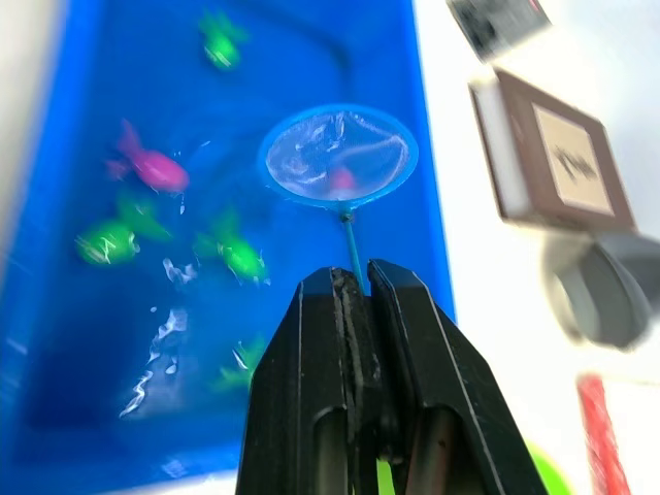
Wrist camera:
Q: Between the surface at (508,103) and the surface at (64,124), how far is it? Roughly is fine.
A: Approximately 436mm
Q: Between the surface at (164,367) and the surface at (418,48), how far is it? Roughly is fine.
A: Approximately 243mm
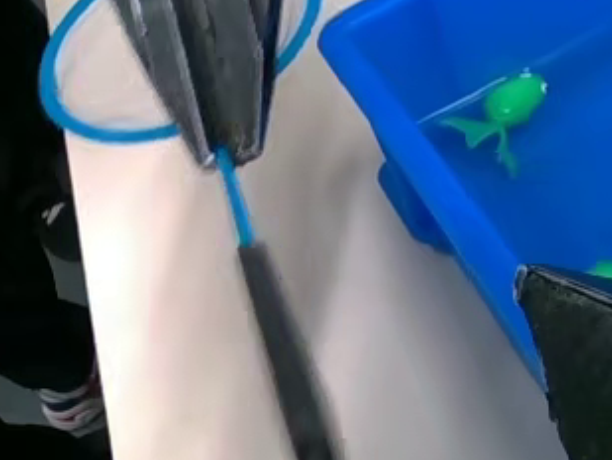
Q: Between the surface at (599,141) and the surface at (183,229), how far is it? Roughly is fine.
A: Approximately 174mm
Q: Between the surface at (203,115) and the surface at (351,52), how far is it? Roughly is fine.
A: Approximately 130mm
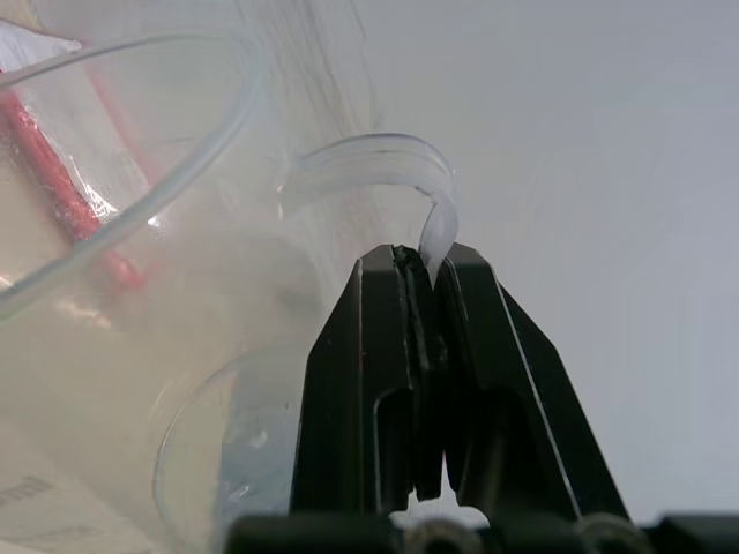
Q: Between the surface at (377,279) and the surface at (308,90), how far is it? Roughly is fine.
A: Approximately 517mm
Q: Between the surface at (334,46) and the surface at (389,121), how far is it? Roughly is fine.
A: Approximately 107mm
